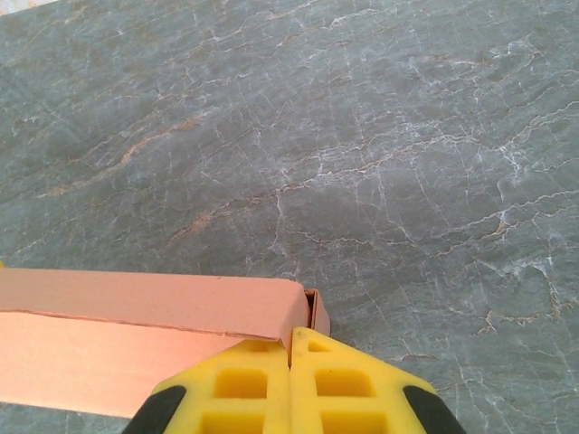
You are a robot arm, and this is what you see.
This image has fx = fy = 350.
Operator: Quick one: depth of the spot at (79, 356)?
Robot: around 97 mm
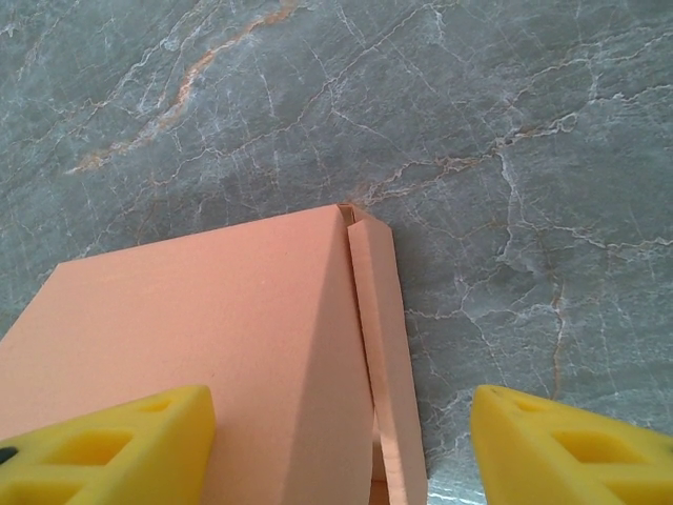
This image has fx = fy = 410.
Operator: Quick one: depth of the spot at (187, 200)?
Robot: around 207 mm
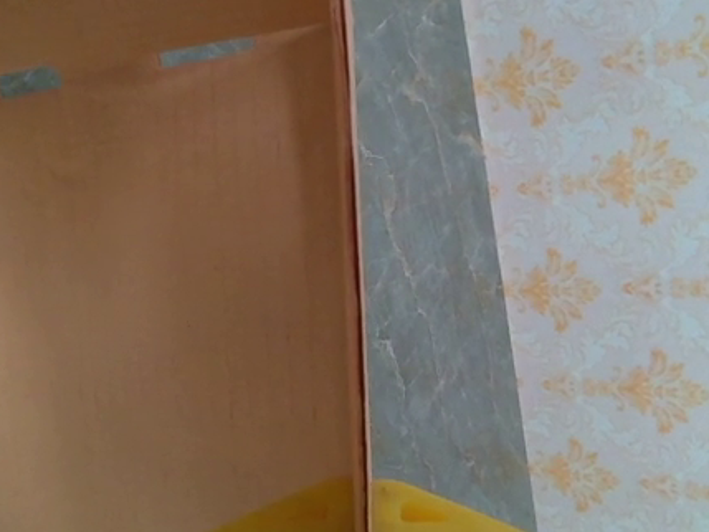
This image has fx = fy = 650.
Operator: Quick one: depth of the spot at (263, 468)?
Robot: around 108 mm
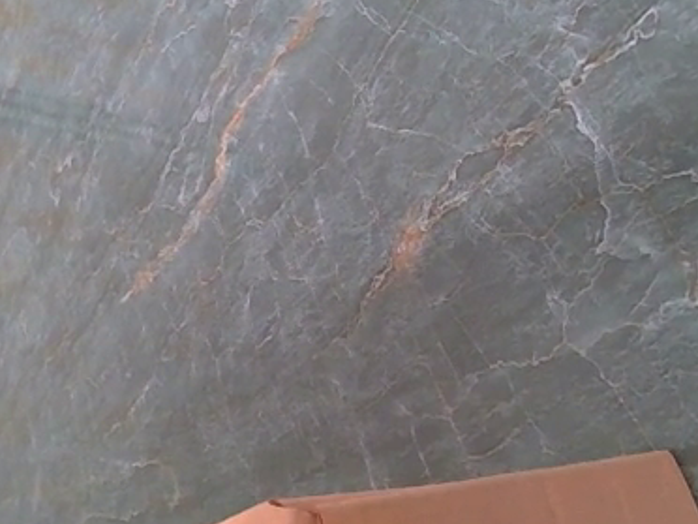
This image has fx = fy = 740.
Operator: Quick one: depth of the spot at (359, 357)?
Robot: around 229 mm
